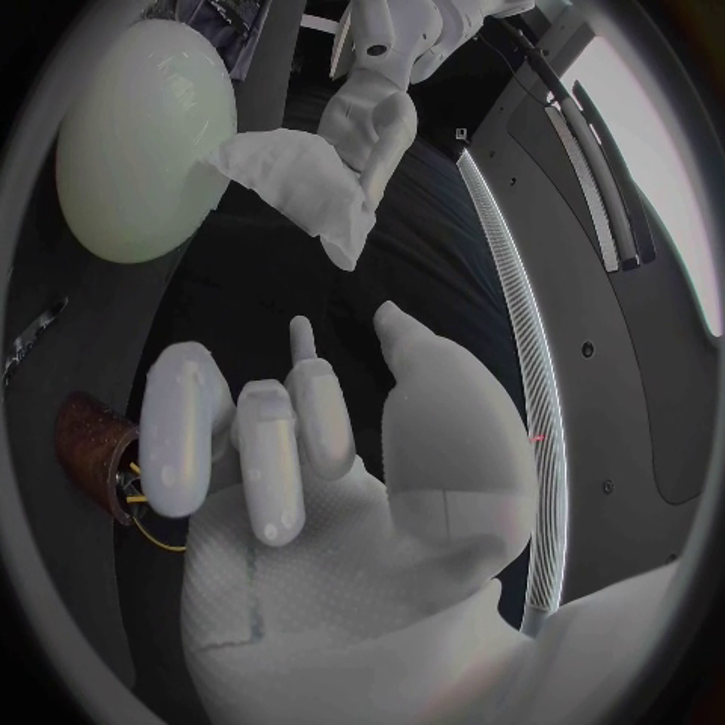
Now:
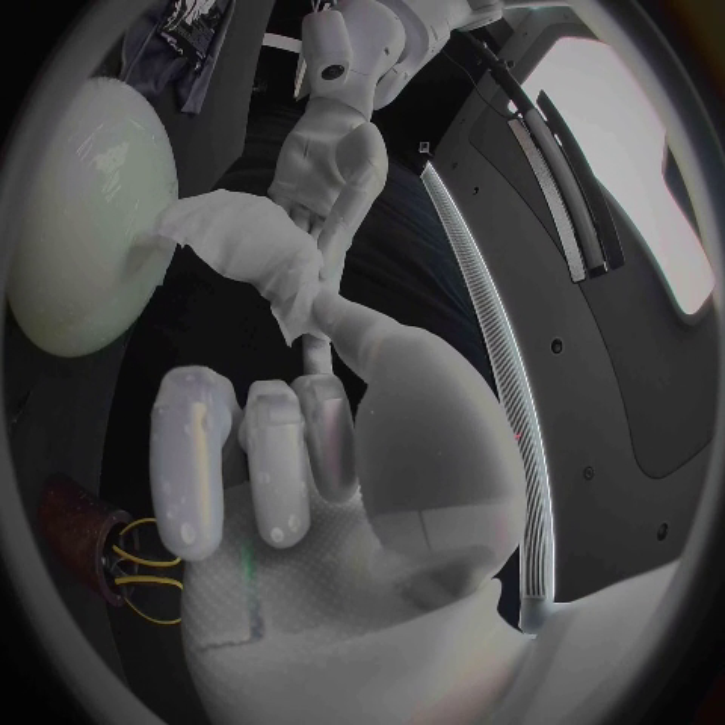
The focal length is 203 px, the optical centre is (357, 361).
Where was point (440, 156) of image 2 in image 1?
[477, 144]
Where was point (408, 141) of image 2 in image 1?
[446, 128]
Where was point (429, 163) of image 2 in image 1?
[466, 151]
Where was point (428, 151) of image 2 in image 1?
[465, 138]
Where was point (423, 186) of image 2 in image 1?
[459, 173]
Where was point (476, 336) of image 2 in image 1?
[506, 329]
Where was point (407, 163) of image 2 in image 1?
[444, 150]
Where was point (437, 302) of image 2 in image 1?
[469, 290]
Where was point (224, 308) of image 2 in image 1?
[259, 272]
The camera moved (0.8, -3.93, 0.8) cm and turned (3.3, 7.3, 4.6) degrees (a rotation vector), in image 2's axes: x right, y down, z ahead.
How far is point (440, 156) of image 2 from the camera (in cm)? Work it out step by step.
Same point in image 1: (477, 144)
Lens distortion: too large to triangulate
Depth by eye: about 197.8 cm
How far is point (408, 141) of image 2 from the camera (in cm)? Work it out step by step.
Same point in image 1: (446, 128)
Lens distortion: too large to triangulate
Depth by eye: about 193.7 cm
